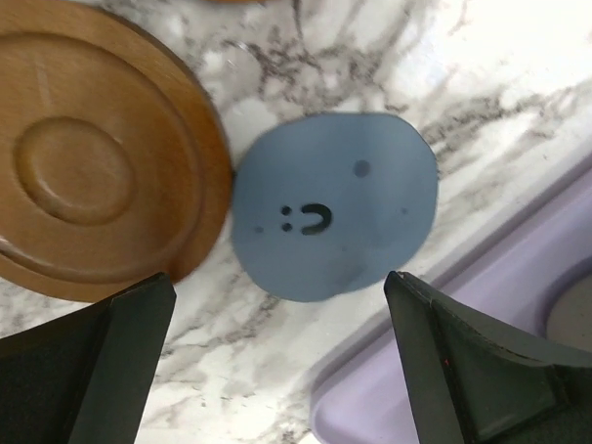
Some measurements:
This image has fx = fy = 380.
In a per-half count of items, which half's total, right or left, does the tan coaster near <106, 173> not add to?

right

After a pan to centre the tan coaster near <106, 173> that goes twice as far as needed, on which side of centre does the tan coaster near <106, 173> end up, right or left?

right

